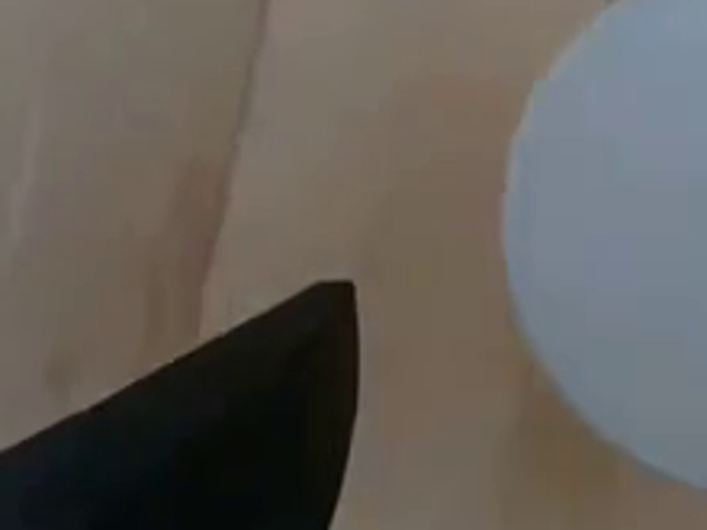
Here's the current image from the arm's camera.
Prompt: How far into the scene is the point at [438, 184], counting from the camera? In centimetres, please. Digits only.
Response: 15.4

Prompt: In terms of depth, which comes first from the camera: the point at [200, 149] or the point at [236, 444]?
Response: point at [236, 444]

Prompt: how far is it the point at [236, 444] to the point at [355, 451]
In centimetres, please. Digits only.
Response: 7.9

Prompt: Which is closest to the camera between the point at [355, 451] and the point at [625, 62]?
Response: point at [625, 62]

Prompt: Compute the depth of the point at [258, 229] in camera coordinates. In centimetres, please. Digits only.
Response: 15.7

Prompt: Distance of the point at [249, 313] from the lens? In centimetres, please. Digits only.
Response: 15.9

